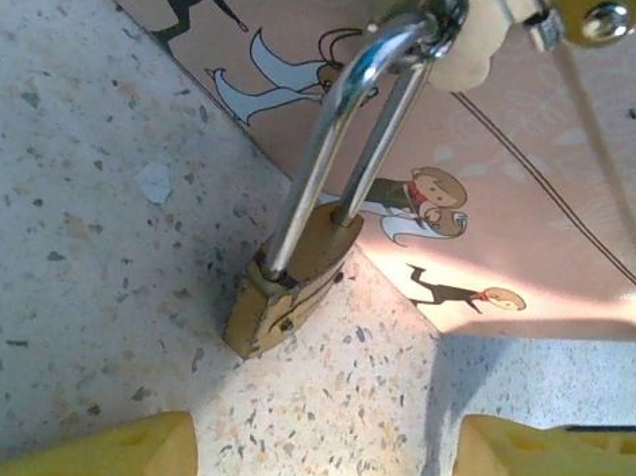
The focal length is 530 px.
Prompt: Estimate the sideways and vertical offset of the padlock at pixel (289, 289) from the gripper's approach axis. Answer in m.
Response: Left 0.007 m, up 0.024 m

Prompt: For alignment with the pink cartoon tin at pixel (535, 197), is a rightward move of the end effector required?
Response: Yes

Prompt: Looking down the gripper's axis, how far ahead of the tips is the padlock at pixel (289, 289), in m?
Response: 0.013 m

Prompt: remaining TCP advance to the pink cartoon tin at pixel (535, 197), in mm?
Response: 29 mm

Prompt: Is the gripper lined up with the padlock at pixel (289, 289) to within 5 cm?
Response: Yes

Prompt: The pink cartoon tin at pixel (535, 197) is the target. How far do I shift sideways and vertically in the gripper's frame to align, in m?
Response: Right 0.040 m, up 0.036 m

